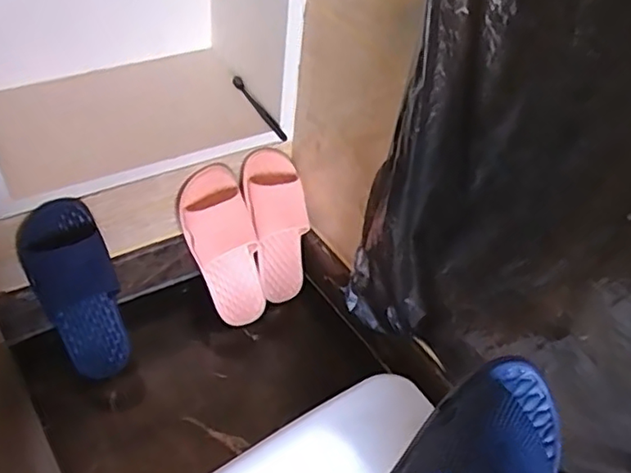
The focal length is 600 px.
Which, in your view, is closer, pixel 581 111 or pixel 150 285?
pixel 581 111

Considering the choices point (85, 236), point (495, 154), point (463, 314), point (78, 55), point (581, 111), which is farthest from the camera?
point (78, 55)

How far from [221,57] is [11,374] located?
1.988 feet

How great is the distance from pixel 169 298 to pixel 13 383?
27.1 centimetres

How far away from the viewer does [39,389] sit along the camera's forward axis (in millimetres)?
868

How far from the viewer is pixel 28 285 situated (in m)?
0.859

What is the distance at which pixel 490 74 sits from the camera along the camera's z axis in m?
0.544

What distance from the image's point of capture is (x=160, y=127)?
3.402ft

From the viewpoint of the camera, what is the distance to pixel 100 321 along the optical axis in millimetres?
879

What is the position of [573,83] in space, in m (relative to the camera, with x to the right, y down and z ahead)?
(0.210, -0.125, 0.489)

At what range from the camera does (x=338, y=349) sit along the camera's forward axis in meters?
0.951

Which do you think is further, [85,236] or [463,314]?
[85,236]

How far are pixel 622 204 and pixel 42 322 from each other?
0.816 metres

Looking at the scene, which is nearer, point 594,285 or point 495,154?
point 594,285

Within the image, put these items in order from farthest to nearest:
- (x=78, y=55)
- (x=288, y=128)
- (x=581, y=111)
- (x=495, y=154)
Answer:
(x=78, y=55) → (x=288, y=128) → (x=495, y=154) → (x=581, y=111)

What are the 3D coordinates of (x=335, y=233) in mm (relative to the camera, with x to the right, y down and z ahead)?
(34, -5, 998)

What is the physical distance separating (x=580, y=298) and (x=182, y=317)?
69.8 centimetres

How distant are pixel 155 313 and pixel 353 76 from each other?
1.707 ft

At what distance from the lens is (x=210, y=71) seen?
100.7cm

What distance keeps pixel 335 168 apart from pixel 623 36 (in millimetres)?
550

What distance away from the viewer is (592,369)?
1.785ft

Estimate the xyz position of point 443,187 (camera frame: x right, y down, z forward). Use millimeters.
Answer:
(143, -54, 667)

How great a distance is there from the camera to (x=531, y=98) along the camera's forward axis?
526 millimetres
